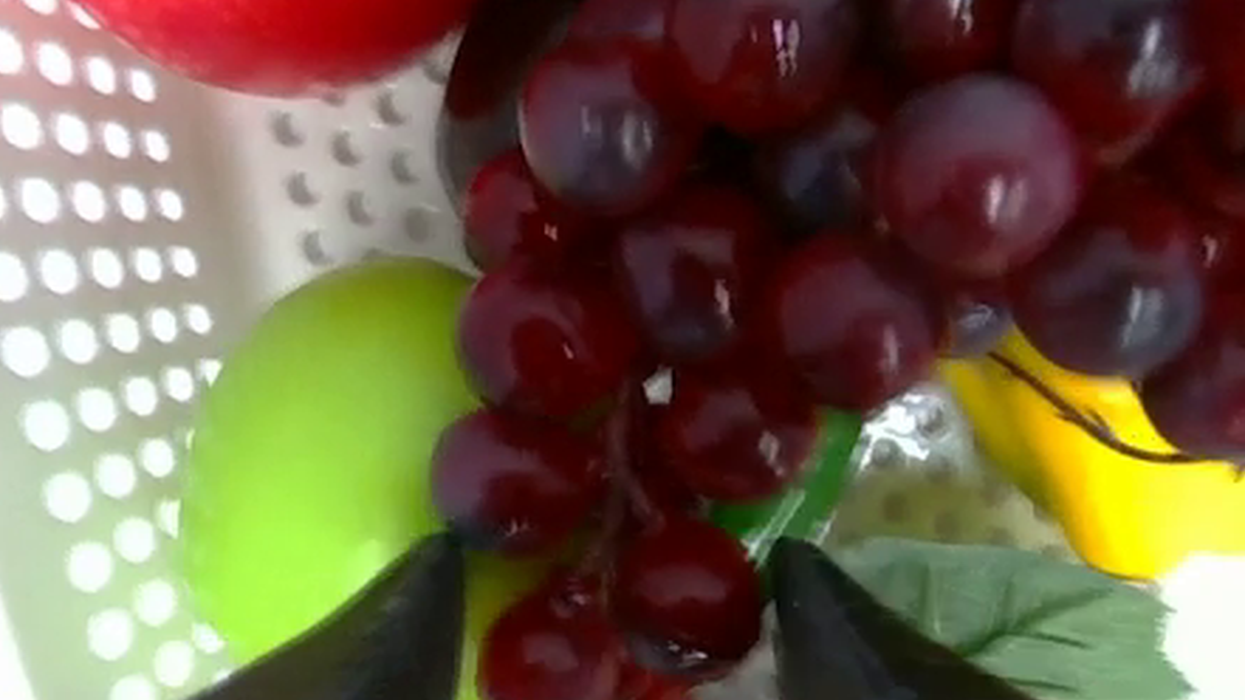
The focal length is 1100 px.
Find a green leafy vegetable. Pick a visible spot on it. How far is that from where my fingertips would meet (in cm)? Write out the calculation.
Where the fingertips would meet: pixel (625, 568), depth ≈ 14.9 cm
Green leafy vegetable: pixel (1071, 633), depth ≈ 21.8 cm
Ahead = object depth − fingertip depth = 21.8 − 14.9 = 6.9 cm
Right of the fingertips ≈ 8.8 cm
Down from the fingertips ≈ 2.2 cm
Straight-line distance = √(ahead² + right² + down²) = √(6.9² + 8.8² + 2.2²) = 11.4 cm
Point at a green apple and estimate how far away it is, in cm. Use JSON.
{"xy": [326, 413], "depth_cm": 15.7}
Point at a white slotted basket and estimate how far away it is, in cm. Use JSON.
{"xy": [9, 232], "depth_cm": 16.5}
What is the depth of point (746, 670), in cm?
24.4
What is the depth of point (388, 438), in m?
0.156
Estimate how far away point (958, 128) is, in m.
0.109
